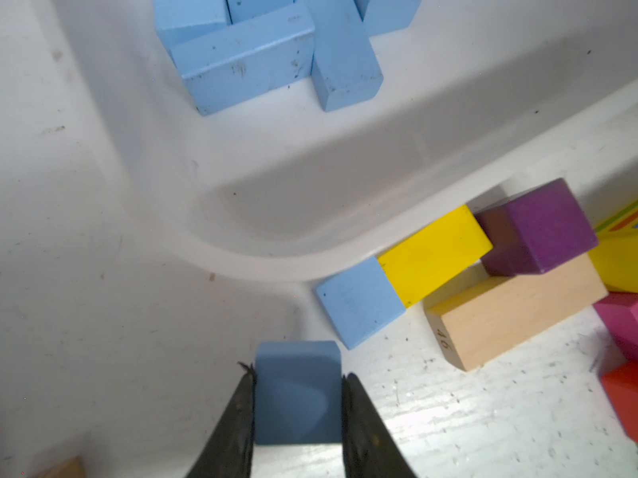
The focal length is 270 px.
### Given the spot at <363, 84> and the blue cube at <297, 396>, return the one farther from the camera.
Measured from the camera, the farther of the spot at <363, 84> and the blue cube at <297, 396> is the spot at <363, 84>.

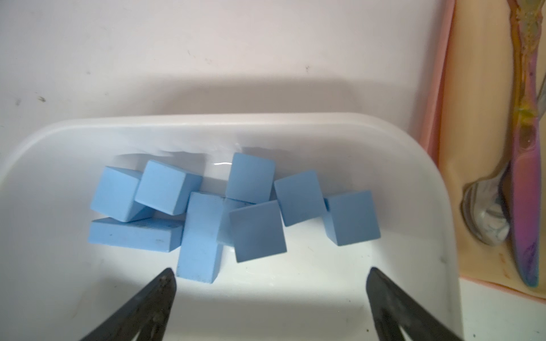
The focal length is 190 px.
### Given the white tray at <207, 120> and the spot at <201, 253>, return the one farther from the camera.
Measured from the camera, the farther of the white tray at <207, 120> and the spot at <201, 253> is the spot at <201, 253>.

